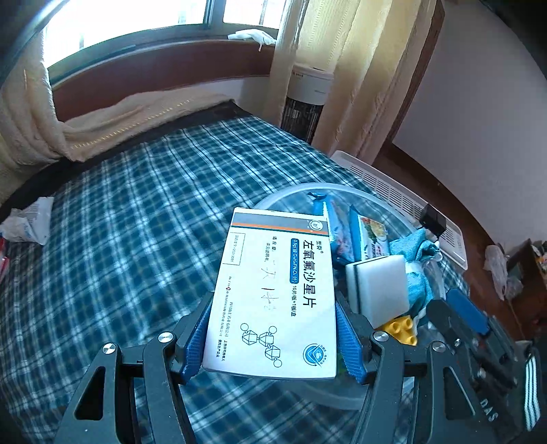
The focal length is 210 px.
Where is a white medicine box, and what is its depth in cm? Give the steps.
Pixel: (277, 290)
Edge pixels: (214, 289), (334, 300)
Apparent size = √((334 - 214)² + (300 - 289)²) = 121 px
Physical size ≈ 6.2 cm
Distance from the camera = focal length · physical size / apparent size = 210 · 6.2 / 121 = 10.8 cm
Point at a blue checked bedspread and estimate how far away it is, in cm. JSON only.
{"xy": [136, 239], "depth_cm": 18.5}
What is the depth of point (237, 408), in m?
0.120
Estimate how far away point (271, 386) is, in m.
0.135
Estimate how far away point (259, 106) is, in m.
0.571
